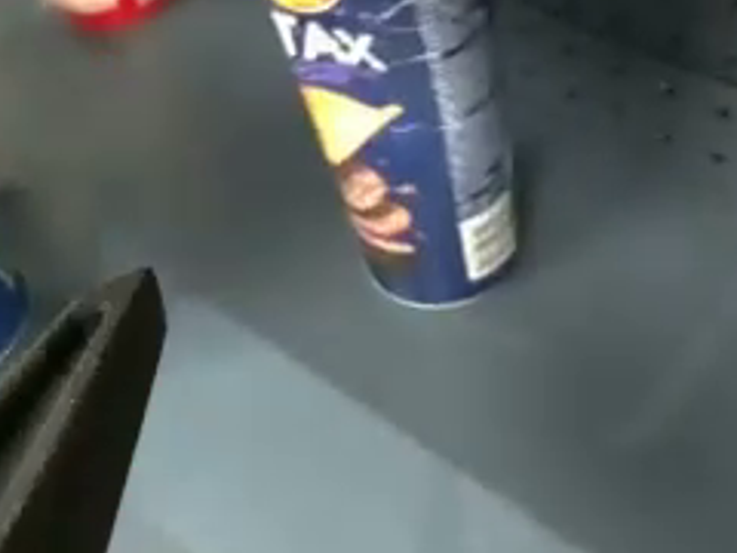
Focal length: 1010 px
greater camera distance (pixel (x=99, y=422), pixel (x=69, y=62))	pixel (x=69, y=62)
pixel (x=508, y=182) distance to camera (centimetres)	37.2
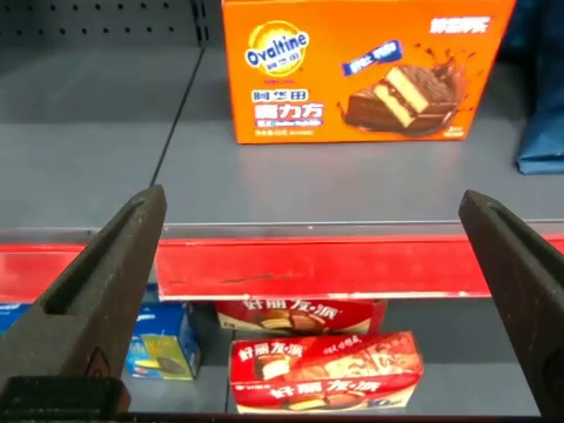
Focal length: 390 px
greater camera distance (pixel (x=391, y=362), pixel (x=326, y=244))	pixel (x=391, y=362)
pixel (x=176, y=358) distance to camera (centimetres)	53.3
